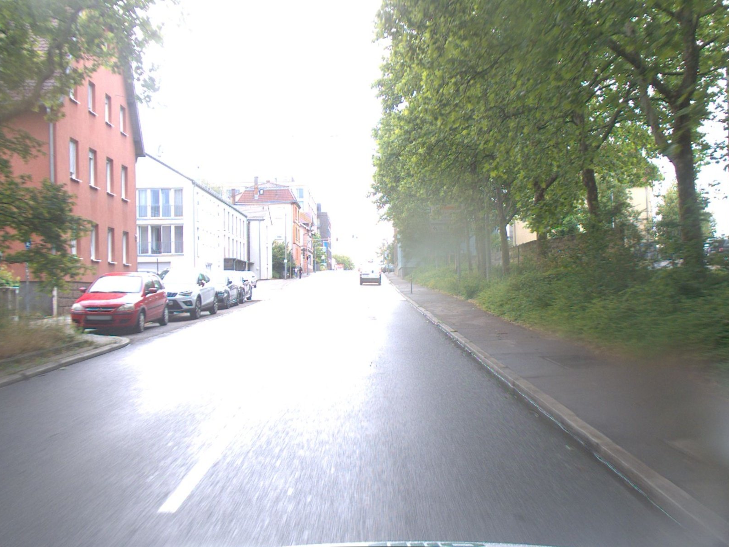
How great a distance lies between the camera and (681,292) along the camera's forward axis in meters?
12.0

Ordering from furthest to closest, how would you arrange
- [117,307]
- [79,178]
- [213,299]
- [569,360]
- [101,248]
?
[101,248], [79,178], [213,299], [117,307], [569,360]

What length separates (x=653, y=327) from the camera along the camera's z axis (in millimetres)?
11217

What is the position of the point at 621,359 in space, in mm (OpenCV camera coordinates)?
(3912, 1255, 11084)

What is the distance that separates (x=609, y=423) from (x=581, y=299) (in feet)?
29.9

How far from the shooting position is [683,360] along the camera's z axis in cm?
970

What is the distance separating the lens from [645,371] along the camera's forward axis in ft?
32.6

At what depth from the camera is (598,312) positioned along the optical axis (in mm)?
14064

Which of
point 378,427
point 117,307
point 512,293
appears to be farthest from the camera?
point 512,293

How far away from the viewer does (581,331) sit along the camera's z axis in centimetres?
1454

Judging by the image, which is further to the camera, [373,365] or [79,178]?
[79,178]

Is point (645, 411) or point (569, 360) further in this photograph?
point (569, 360)

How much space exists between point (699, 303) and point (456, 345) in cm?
555

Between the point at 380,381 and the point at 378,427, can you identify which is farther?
the point at 380,381

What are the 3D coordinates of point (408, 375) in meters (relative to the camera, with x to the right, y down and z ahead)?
(0.65, 1.42, 10.73)

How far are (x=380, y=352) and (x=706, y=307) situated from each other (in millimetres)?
5845

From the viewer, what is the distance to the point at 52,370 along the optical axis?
10.9 m

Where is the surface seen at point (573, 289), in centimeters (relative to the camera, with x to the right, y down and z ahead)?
(480, 35, 1671)

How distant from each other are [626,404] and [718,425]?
125 centimetres

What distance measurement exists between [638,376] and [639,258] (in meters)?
8.54

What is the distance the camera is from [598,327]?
13720mm

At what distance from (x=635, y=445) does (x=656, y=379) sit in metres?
3.61

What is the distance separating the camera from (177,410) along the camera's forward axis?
8.13 meters
